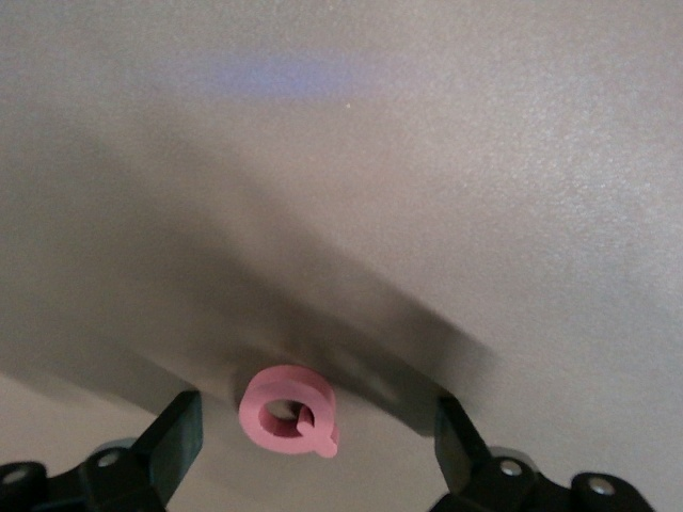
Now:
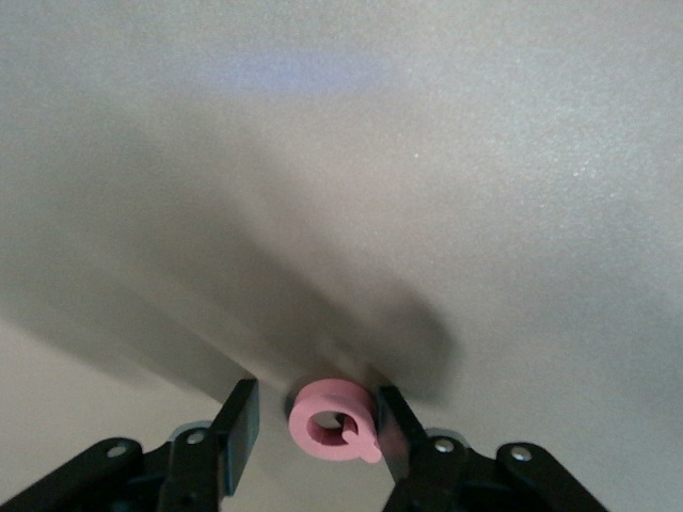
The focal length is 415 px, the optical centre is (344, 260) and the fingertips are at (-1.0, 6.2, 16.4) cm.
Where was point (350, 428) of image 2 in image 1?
[306, 419]
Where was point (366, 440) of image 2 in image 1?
[322, 432]
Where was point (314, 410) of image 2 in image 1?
[266, 398]
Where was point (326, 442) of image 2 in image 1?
[279, 433]
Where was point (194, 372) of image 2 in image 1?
[127, 387]
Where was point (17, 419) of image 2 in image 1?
out of view
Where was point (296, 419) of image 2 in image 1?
[246, 408]
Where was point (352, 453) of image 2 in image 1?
[306, 447]
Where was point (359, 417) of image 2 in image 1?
[316, 407]
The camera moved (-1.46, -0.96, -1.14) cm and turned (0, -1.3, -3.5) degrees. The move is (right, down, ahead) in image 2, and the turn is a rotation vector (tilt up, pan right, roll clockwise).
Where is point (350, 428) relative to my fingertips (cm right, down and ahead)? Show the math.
In image 1: (306, 419)
Lens distortion: small
With the camera's turn undone = (306, 419) rotated by (0, 1.3, 3.5) degrees = (306, 416)
Parallax in x = 306 - 350 = -44 px
Pixels from centre = 306 - 344 = -38 px
Depth = (focal length × move right - pixels from centre × move ahead) / parallax = (415 × (-1.46) - (-38) × (-1.14)) / (-44) = (-605.9 - 43.32) / (-44) = -649.22 / (-44) = 14.8 cm
Right of the camera = (x - centre x) × depth / focal length = (350 - 344) × 14.8 / 415 = 0.2 cm
Down from the camera = (y - centre y) × depth / focal length = (428 - 260) × 14.8 / 415 = 6.0 cm
Offset = (right, down, depth) - fingertips = (0.2, 6.0, 14.8) - (-1.0, 6.2, 16.4) = (1.2, -0.2, -1.6) cm
Between the fingers? yes
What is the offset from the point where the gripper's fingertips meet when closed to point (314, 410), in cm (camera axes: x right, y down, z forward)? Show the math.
In image 1: (266, 398)
Lens distortion: small
With the camera's turn undone = (266, 398) rotated by (0, 1.3, 3.5) degrees = (267, 393)
Parallax in x = 267 - 314 = -47 px
Pixels from centre = 267 - 344 = -77 px
Depth = (focal length × move right - pixels from centre × move ahead) / parallax = (415 × (-1.46) - (-77) × (-1.14)) / (-47) = (-605.9 - 87.78) / (-47) = -693.68 / (-47) = 14.8 cm
Right of the camera = (x - centre x) × depth / focal length = (314 - 344) × 14.8 / 415 = -1.1 cm
Down from the camera = (y - centre y) × depth / focal length = (410 - 260) × 14.8 / 415 = 5.3 cm
Offset = (right, down, depth) - fingertips = (-1.1, 5.3, 14.8) - (-1.0, 6.2, 16.4) = (-0.1, -0.9, -1.6) cm
Between the fingers? maybe
